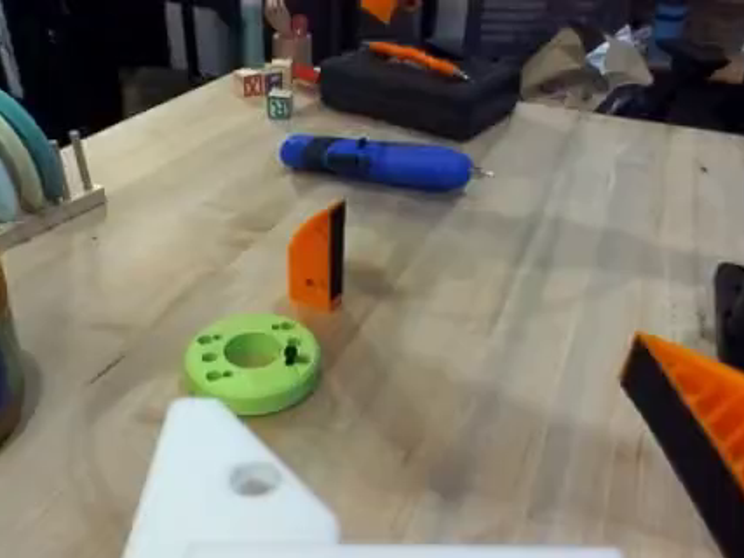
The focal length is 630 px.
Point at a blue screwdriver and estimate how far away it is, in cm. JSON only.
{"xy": [420, 166], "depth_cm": 64.8}
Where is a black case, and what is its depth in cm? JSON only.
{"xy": [378, 88], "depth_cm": 82.9}
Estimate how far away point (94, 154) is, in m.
0.74
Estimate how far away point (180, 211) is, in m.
0.62
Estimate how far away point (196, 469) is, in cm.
13.1
